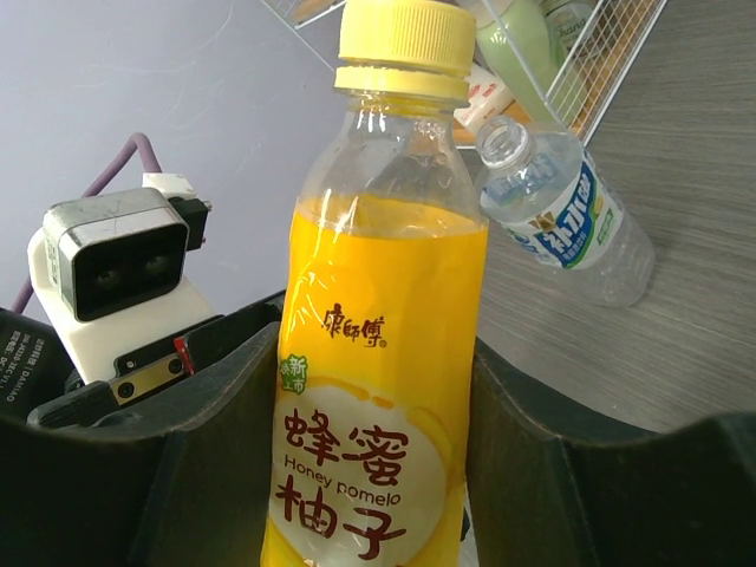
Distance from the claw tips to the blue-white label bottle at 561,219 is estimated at 0.19m.
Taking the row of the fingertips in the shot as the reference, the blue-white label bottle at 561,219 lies above it.
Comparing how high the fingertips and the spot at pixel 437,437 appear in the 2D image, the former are higher.
